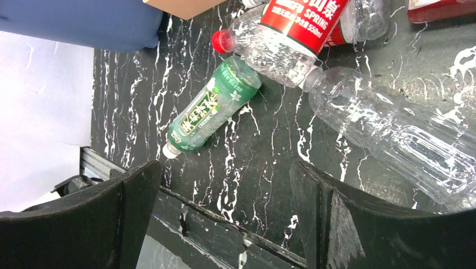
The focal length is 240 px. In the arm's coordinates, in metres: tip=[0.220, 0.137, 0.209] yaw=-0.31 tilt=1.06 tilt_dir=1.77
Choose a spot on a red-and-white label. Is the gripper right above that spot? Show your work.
Red-and-white label: at (305, 19)
Spot straight below the gripper: (334, 149)
Error right in the picture ≈ 0.018 m, after correcting for the viewing angle (in raw pixels, the point is left of the landing spot)
Error up in the picture ≈ 0.112 m
Picture right, in the arm's axes = (cos(yaw), sin(yaw)) = (cos(-0.31), sin(-0.31)) = (0.952, -0.305)
Picture up, in the arm's axes = (-sin(yaw), cos(yaw)) = (0.305, 0.952)
Move = error right × picture right + error up × picture up = 0.018 × (0.952, -0.305) + 0.112 × (0.305, 0.952) = (0.051, 0.101) m
Goal = tip + move = (0.220, 0.137) + (0.051, 0.101) = (0.271, 0.238) m
Length of the move = √(0.051² + 0.101²) = 0.113 m
Lined up (within 0.02 m)? 0.113 ≥ 0.02, so no
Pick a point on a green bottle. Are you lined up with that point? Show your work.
Green bottle: at (232, 87)
Spot straight below the gripper: (334, 149)
Error right in the picture ≈ -0.114 m
Error up in the picture ≈ 0.082 m
Picture right, in the arm's axes = (cos(yaw), sin(yaw)) = (cos(-0.31), sin(-0.31)) = (0.952, -0.305)
Picture up, in the arm's axes = (-sin(yaw), cos(yaw)) = (0.305, 0.952)
Move = error right × picture right + error up × picture up = -0.114 × (0.952, -0.305) + 0.082 × (0.305, 0.952) = (-0.084, 0.113) m
Goal = tip + move = (0.220, 0.137) + (-0.084, 0.113) = (0.136, 0.250) m
Length of the move = √((-0.084)² + 0.113²) = 0.141 m
Lined up (within 0.02 m)? 0.141 ≥ 0.02, so no
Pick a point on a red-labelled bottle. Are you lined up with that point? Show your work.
Red-labelled bottle: at (427, 10)
Spot straight below the gripper: (334, 149)
Error right in the picture ≈ 0.093 m
Error up in the picture ≈ 0.126 m
Picture right, in the arm's axes = (cos(yaw), sin(yaw)) = (cos(-0.31), sin(-0.31)) = (0.952, -0.305)
Picture up, in the arm's axes = (-sin(yaw), cos(yaw)) = (0.305, 0.952)
Move = error right × picture right + error up × picture up = 0.093 × (0.952, -0.305) + 0.126 × (0.305, 0.952) = (0.127, 0.092) m
Goal = tip + move = (0.220, 0.137) + (0.127, 0.092) = (0.347, 0.229) m
Length of the move = √(0.127² + 0.092²) = 0.157 m
Lined up (within 0.02 m)? 0.157 ≥ 0.02, so no
